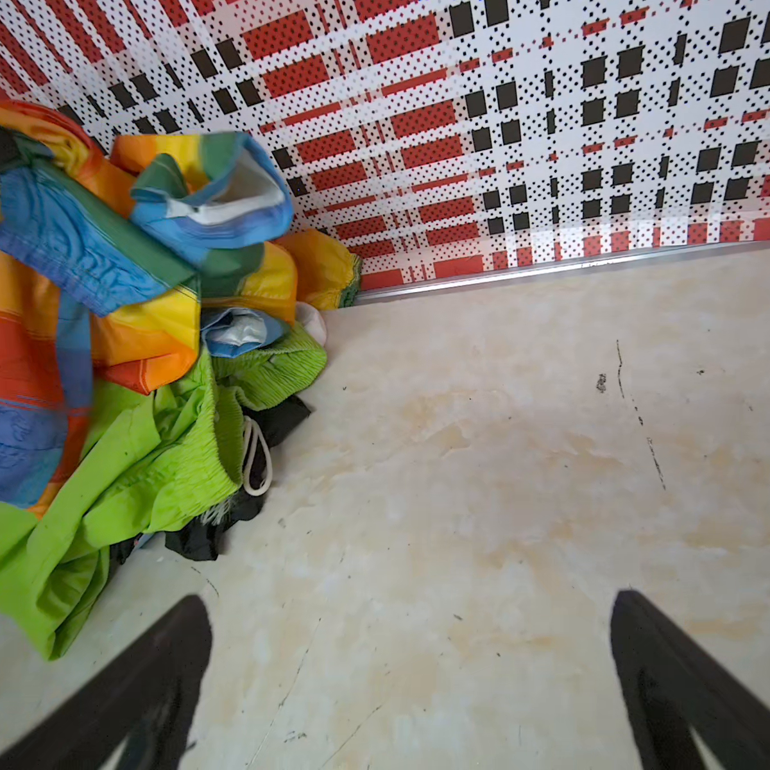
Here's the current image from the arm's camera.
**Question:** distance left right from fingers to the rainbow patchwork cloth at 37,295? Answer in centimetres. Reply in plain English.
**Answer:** For the fingers to line up with the rainbow patchwork cloth at 37,295, the hand should shift 27.3 centimetres left.

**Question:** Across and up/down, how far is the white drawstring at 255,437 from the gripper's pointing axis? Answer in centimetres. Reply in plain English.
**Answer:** In the gripper's own frame, pointing the fingers straight at the white drawstring at 255,437 calls for a shift of 15.0 centimetres left and 15.1 centimetres down.

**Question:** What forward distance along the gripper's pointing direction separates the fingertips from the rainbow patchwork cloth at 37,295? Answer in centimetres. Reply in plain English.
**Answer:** Counting only the direction the gripper points, the rainbow patchwork cloth at 37,295 is ahead of the jaw tips by 24.8 centimetres.

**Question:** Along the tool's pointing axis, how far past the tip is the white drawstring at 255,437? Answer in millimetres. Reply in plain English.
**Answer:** The approach-axis offset between the TCP and the white drawstring at 255,437 is 291 millimetres.

